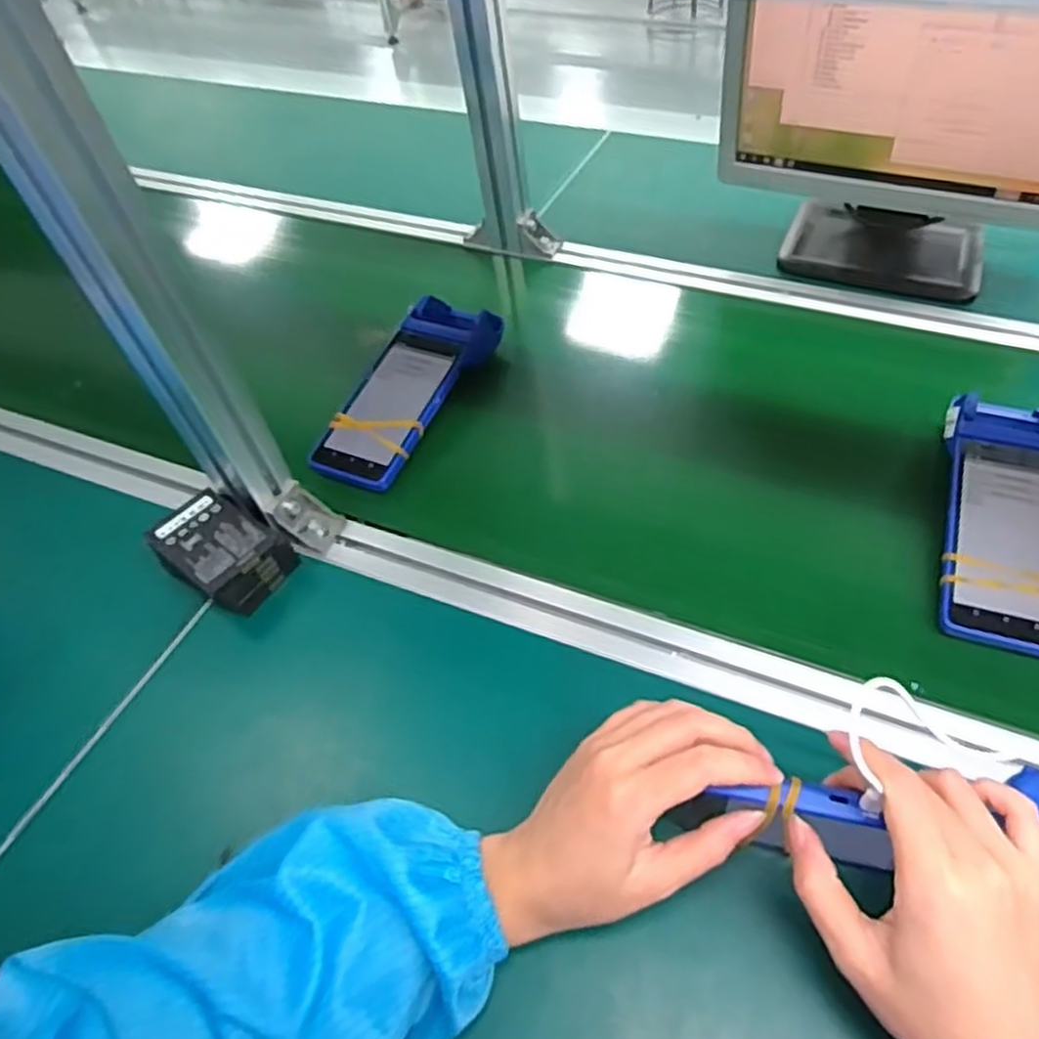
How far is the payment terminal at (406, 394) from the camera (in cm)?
69.3
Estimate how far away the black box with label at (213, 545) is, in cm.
56.6
